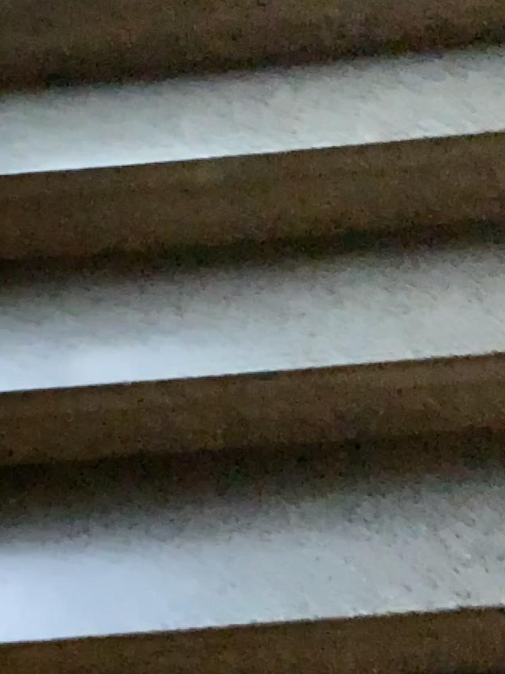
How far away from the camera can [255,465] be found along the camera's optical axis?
70.6 inches

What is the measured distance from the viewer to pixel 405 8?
205 centimetres

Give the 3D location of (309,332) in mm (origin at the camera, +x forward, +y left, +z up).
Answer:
(1740, -77, 5)

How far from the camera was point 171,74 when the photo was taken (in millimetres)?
2126

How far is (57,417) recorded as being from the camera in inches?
70.6

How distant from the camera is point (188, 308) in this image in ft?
6.02

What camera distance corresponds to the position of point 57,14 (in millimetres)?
2091

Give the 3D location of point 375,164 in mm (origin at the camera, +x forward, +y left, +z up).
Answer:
(1901, -179, 248)

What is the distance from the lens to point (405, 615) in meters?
1.55

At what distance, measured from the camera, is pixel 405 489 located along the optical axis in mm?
1701

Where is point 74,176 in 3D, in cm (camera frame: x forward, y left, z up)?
(191, 26, 23)

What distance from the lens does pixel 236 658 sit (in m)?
1.60
